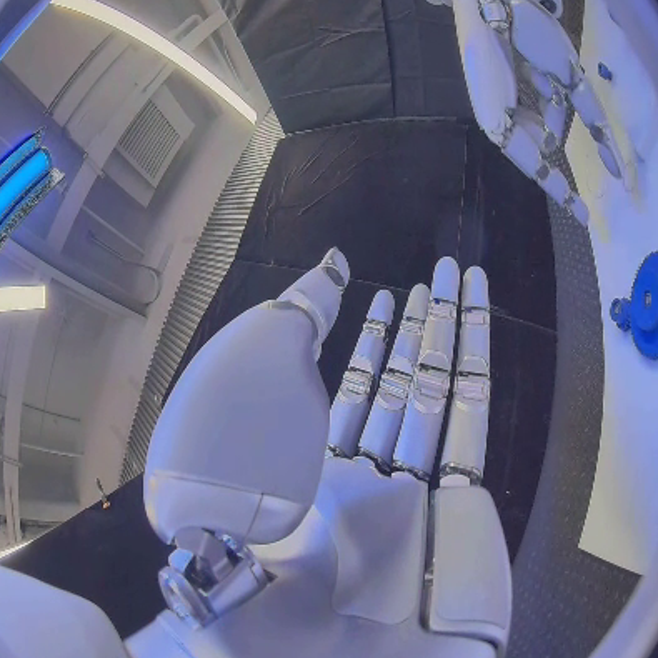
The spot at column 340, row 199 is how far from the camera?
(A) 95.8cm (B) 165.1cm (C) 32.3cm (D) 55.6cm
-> A
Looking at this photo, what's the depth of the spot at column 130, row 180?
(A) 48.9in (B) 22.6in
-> A
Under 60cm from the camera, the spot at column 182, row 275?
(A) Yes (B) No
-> B
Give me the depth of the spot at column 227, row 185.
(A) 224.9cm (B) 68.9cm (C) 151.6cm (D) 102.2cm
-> C
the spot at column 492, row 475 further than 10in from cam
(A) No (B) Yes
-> B
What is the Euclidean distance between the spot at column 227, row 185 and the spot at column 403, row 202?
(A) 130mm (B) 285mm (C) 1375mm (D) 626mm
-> C
